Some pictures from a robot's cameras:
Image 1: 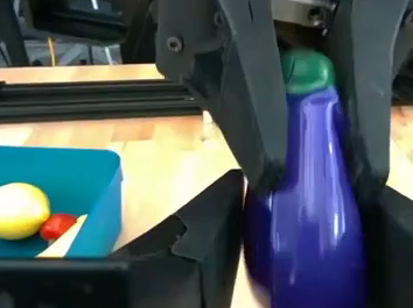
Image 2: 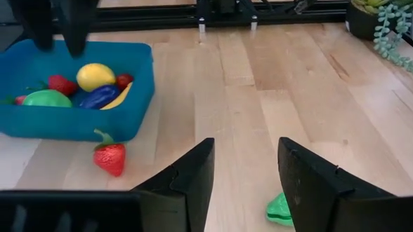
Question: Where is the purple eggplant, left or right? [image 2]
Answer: left

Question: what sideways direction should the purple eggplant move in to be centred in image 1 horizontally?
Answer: left

